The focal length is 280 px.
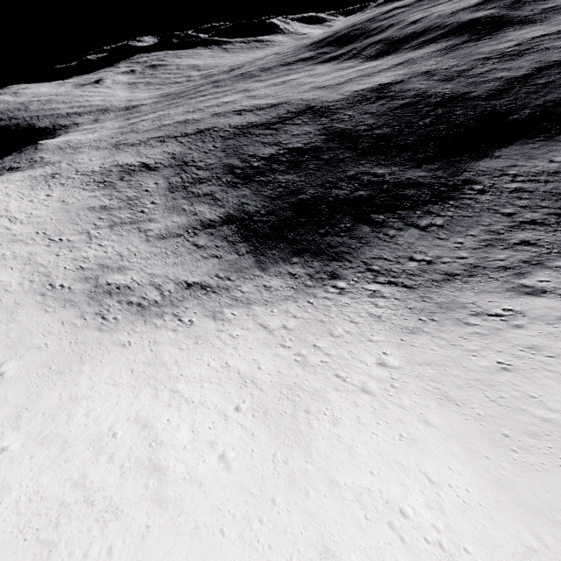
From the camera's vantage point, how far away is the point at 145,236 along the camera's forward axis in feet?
137

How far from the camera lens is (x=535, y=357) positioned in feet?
60.7

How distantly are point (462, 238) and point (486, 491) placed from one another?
25950 millimetres

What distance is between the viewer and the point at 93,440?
17062mm

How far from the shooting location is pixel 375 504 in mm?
12000

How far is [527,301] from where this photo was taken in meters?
22.6

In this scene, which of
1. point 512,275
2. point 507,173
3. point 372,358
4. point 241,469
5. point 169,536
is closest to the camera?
point 169,536

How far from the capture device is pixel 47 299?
3075 centimetres

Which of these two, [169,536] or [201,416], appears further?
[201,416]

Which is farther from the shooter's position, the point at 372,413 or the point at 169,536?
the point at 372,413

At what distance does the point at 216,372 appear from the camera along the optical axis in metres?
22.6

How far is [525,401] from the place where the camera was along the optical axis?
15984mm

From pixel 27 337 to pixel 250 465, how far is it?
25.6m

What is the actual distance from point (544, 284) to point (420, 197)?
1947cm

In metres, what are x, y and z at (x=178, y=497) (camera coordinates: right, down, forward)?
(-4.78, 10.15, 13.12)

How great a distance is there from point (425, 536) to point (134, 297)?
105 ft

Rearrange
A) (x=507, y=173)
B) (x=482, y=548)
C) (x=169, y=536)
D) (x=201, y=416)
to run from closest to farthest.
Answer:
1. (x=482, y=548)
2. (x=169, y=536)
3. (x=201, y=416)
4. (x=507, y=173)

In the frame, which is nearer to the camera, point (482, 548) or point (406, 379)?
point (482, 548)

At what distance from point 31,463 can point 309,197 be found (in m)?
42.2

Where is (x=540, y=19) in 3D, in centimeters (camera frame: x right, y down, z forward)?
(6735, -6758, 7269)

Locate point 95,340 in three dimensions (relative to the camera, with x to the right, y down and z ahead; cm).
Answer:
(-1781, 577, 2695)

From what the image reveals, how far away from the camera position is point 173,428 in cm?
1750

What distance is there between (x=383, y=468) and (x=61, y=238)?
47.4 m
